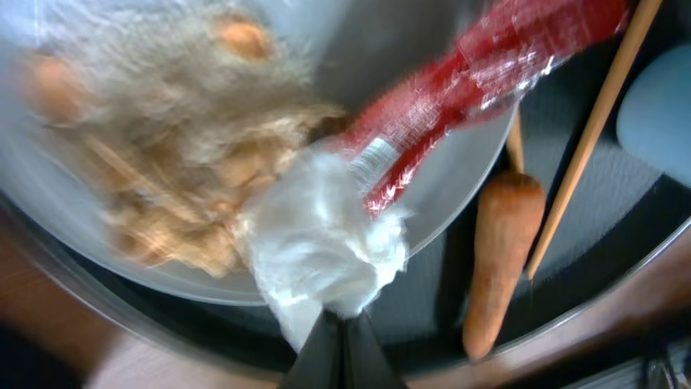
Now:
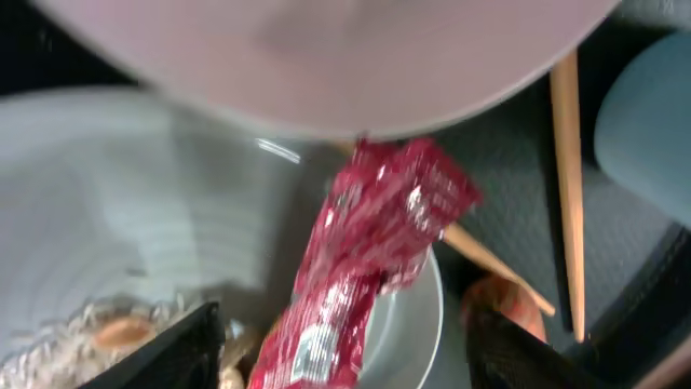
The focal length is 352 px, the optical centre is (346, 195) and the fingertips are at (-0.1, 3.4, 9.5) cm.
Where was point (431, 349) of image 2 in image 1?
[467, 192]
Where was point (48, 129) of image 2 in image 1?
out of view
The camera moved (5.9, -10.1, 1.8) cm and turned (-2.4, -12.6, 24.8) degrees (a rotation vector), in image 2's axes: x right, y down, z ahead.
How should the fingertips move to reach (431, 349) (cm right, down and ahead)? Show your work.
Match in image 1: (467, 192)
Lens distortion: small
Corrected for the turn = (467, 192) rotated by (2.4, 12.6, -24.8) degrees = (543, 103)
Parallax in y = 103 - 349 = -246 px
Pixels from centre = 103 - 195 = -92 px
Depth = (focal length * move down - pixels from centre * move ahead) / parallax = (352 * (-10.1) - (-92) * 1.8) / (-246) = (-3555.2 - (-165.6)) / (-246) = -3389.6 / (-246) = 13.8 cm
Right of the camera = (x - centre x) * depth / focal length = (431 - 346) * 13.8 / 352 = 3.3 cm
Down from the camera = (y - centre y) * depth / focal length = (349 - 195) * 13.8 / 352 = 6.0 cm
Offset = (right, down, depth) - fingertips = (3.3, 6.0, 13.8) - (-0.1, 3.4, 9.5) = (3.4, 2.6, 4.3) cm
Between the fingers? no
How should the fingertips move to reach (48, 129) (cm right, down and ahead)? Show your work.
Match in image 1: out of view, so can't triangulate
Estimated depth ~ 8.4 cm
Right of the camera = (x - centre x) * depth / focal length = (48 - 346) * 8.4 / 352 = -7.1 cm
Down from the camera = (y - centre y) * depth / focal length = (129 - 195) * 8.4 / 352 = -1.6 cm
Offset = (right, down, depth) - fingertips = (-7.1, -1.6, 8.4) - (-0.1, 3.4, 9.5) = (-7.0, -5.0, -1.1) cm
Between the fingers? no
